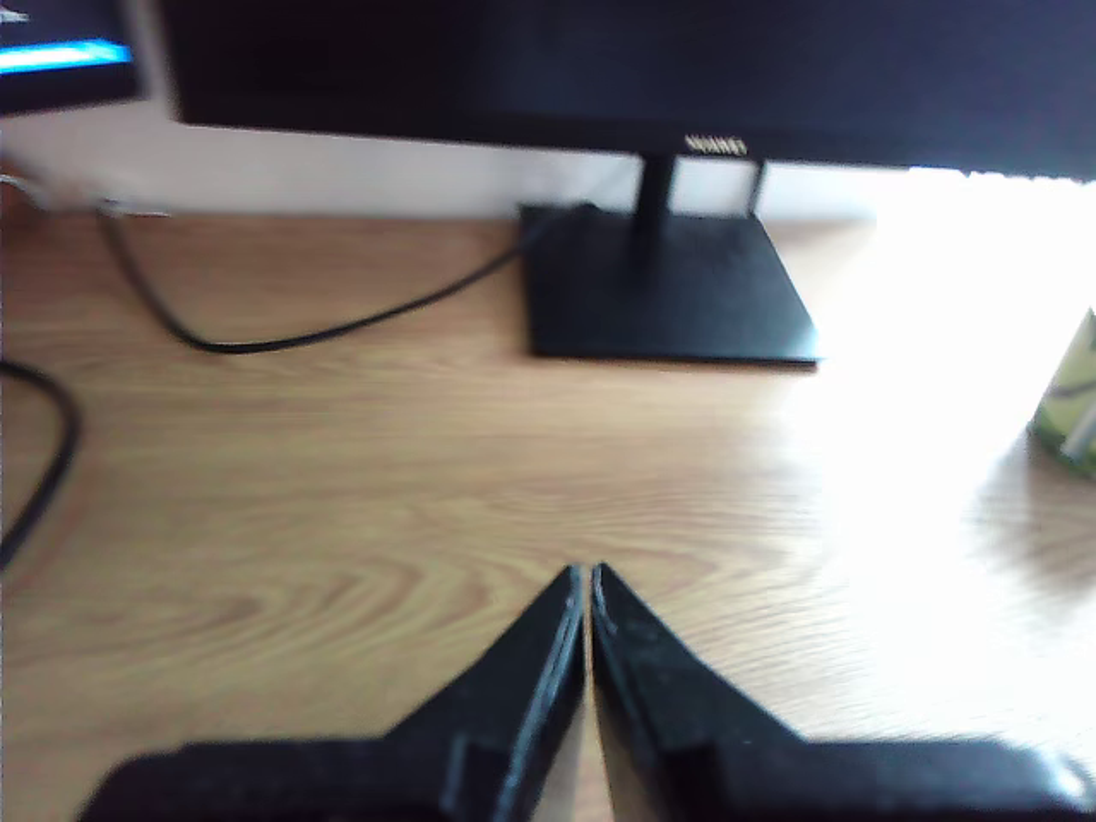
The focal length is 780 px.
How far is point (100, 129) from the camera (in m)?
0.486
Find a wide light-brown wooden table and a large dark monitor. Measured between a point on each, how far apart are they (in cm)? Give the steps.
Wide light-brown wooden table: at (343, 516), depth ≈ 34.7 cm
Large dark monitor: at (617, 67), depth ≈ 37.9 cm
Offset across the image ≈ 24.8 cm
Depth offset = 37.9 − 34.7 = 3.2 cm
Straight-line distance = √(offset across the image² + depth offset²) = √(24.8² + 3.2²) = 25.0 cm
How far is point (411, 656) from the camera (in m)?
0.299
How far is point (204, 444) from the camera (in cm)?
37.2
